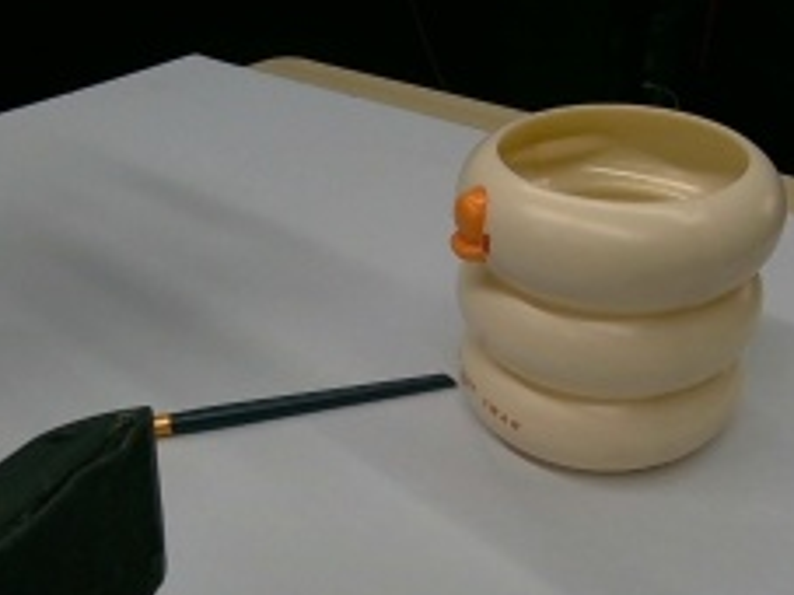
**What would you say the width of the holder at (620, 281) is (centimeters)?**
9.4 centimeters

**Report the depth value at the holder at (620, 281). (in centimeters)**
21.0 centimeters

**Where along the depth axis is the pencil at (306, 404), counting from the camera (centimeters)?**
29.2 centimeters

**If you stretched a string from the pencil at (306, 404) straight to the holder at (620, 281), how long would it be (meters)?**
0.137 meters

